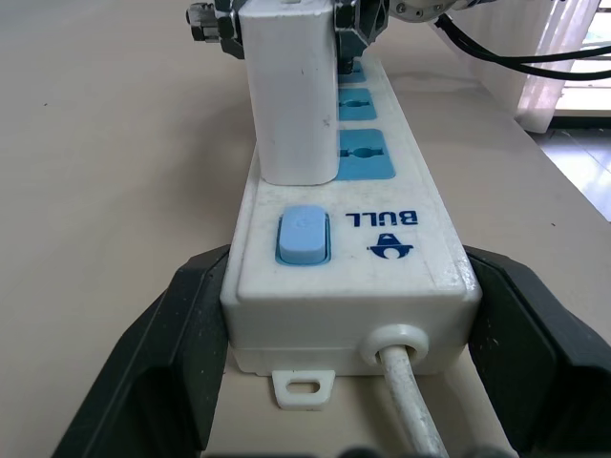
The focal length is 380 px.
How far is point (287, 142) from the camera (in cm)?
10.3
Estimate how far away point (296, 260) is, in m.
0.086
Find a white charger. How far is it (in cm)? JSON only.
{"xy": [291, 95], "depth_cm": 9.4}
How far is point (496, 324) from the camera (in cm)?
7.6
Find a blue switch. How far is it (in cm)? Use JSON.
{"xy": [303, 237], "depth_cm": 8.8}
